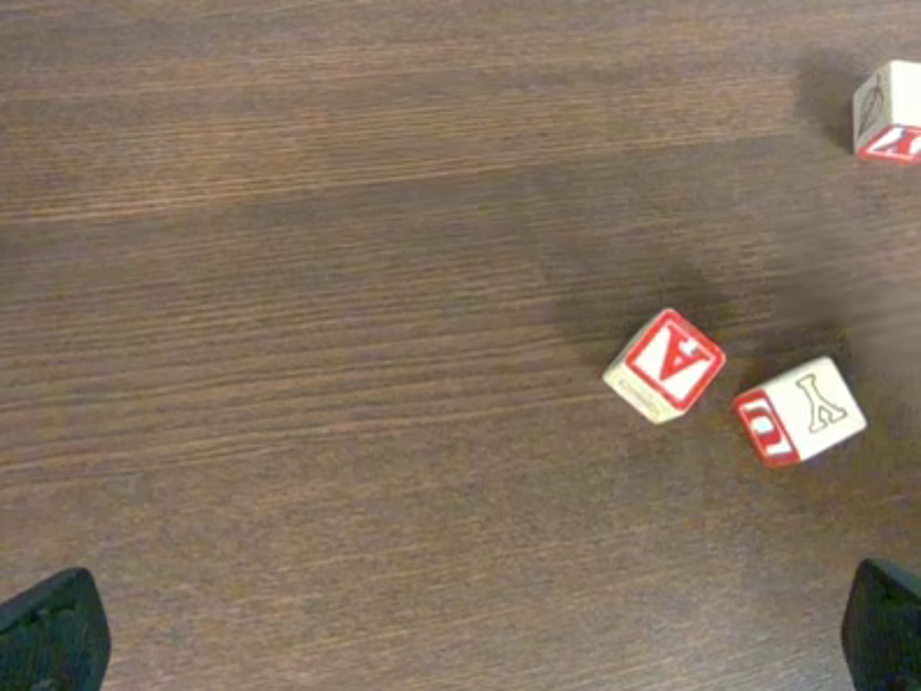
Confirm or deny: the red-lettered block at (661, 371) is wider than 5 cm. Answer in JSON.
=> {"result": false}
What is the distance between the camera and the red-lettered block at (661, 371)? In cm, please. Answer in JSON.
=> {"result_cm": 27.9}
